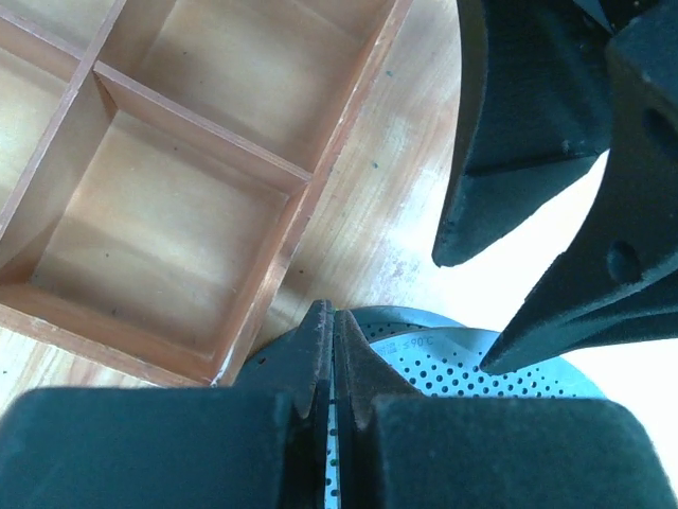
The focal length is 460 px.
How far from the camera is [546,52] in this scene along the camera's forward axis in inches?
4.30

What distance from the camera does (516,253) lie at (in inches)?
9.67

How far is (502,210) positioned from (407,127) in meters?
0.091

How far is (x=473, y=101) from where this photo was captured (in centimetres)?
12.2

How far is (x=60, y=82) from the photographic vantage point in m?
0.184

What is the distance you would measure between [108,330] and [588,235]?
6.33 inches

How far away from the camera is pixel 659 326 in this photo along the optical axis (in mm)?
122

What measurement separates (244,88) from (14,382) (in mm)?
157

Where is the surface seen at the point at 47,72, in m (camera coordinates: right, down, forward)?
(-0.118, -0.073, 0.182)

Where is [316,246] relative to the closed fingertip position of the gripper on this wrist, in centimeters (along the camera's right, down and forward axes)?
(-0.9, -2.4, 6.8)

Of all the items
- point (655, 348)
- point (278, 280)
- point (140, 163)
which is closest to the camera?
point (278, 280)

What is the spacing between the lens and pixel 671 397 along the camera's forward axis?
0.276 m

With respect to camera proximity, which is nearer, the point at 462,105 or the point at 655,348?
the point at 462,105

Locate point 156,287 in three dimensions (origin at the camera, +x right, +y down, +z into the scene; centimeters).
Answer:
(-7.8, 1.4, 19.5)

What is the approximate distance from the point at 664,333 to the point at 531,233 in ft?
0.429

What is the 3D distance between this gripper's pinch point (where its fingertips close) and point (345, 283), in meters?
0.072

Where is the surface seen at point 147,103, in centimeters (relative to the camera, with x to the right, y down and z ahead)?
(-6.7, -5.3, 15.9)

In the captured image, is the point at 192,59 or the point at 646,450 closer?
the point at 646,450

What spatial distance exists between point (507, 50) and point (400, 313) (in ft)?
0.449

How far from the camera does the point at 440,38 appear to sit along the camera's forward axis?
0.233 meters

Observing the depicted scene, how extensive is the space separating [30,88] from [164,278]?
9.2 cm

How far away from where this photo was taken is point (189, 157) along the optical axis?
19.8 centimetres

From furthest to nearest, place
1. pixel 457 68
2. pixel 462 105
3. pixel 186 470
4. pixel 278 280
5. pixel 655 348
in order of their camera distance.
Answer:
1. pixel 655 348
2. pixel 457 68
3. pixel 278 280
4. pixel 462 105
5. pixel 186 470

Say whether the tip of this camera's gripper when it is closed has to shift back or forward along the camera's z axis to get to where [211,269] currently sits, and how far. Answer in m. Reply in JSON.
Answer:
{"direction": "forward", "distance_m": 0.052}

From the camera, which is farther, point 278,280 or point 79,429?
point 278,280

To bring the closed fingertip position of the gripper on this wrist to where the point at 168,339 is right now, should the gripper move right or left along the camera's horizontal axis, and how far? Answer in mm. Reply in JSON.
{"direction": "left", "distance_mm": 72}

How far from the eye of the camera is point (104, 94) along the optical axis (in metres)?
0.167
